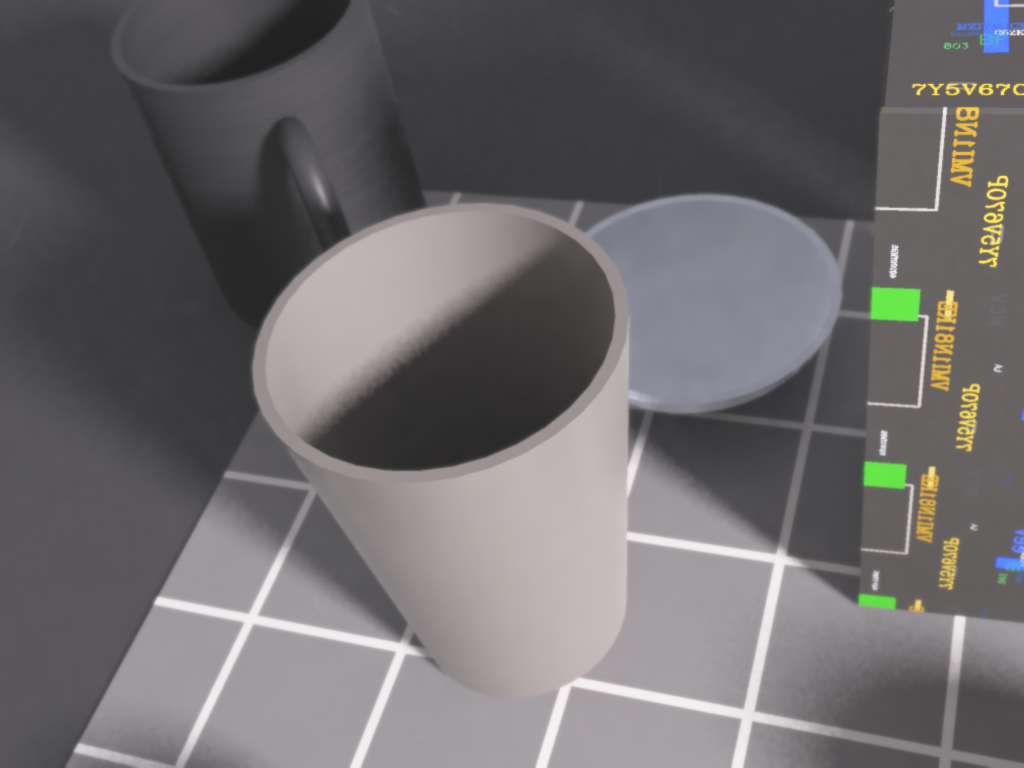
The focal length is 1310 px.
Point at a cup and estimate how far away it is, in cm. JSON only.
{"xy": [455, 386], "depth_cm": 35.2}
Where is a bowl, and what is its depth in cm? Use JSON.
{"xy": [718, 298], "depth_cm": 43.4}
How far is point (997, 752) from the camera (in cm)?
32.1
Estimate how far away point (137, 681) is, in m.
0.378
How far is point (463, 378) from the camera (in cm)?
35.1
